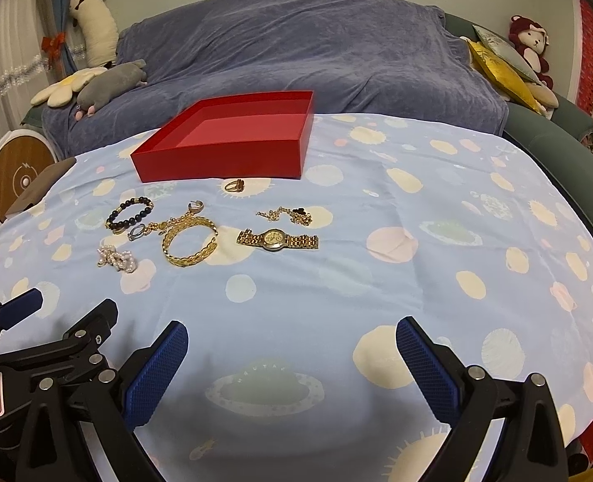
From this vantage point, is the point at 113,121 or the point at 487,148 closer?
the point at 487,148

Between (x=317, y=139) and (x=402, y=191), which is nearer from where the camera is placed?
(x=402, y=191)

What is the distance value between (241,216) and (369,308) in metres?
0.155

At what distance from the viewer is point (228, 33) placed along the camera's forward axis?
3.075ft

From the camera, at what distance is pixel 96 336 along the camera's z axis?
100mm

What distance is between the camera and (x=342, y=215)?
9.93 inches

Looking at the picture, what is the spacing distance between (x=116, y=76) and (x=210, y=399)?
1.459m

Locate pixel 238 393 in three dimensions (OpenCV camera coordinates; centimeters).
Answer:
(-3.6, 9.6, 13.8)

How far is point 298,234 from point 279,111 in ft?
1.108

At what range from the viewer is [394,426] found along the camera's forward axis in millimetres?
117

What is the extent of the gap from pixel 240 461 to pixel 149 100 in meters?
1.131

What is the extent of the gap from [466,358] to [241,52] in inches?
53.28

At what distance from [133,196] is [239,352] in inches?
10.54

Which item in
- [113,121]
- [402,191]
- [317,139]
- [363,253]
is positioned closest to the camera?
[363,253]

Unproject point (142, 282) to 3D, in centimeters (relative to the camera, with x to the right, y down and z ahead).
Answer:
(-13.8, 3.7, 19.8)

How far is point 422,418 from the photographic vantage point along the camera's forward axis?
0.118 meters

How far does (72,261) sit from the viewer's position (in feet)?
0.705

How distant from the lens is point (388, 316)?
0.172 meters

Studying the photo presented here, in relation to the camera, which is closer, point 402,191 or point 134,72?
point 402,191

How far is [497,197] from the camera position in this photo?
0.894 ft

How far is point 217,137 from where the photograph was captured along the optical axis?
40.3cm

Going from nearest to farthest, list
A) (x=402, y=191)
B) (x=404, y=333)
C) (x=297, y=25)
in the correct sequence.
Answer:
(x=404, y=333) → (x=402, y=191) → (x=297, y=25)

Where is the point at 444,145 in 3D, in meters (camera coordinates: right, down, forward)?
(0.259, -0.167, 0.371)
